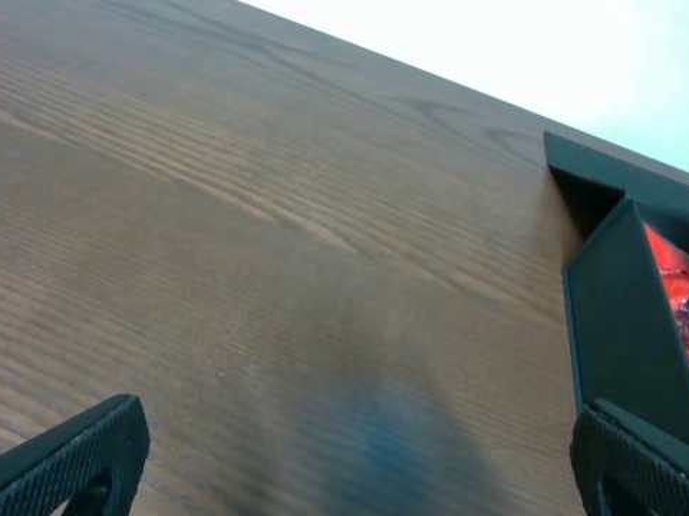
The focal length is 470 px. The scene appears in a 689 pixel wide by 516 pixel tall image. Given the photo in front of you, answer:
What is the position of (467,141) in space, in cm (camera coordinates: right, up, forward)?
(12.6, 12.0, 47.5)

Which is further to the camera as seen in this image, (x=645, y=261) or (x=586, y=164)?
(x=586, y=164)

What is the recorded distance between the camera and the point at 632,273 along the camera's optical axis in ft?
0.918

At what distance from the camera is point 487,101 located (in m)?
0.554

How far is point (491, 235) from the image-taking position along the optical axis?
377mm

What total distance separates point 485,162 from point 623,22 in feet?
0.770

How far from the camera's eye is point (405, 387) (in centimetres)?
26.2

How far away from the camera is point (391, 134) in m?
0.446

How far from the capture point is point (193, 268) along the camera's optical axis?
0.927ft

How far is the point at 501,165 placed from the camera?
45.7 cm

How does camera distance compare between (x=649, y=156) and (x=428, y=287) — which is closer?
(x=428, y=287)

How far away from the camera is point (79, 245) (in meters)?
0.274

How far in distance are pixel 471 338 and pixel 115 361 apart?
0.674ft

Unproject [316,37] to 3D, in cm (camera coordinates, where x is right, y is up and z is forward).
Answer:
(-3.3, 26.1, 55.2)

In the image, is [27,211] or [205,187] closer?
[27,211]

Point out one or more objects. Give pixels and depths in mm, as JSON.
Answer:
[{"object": "container", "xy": [626, 330], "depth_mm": 264}]

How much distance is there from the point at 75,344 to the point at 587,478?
23.3cm
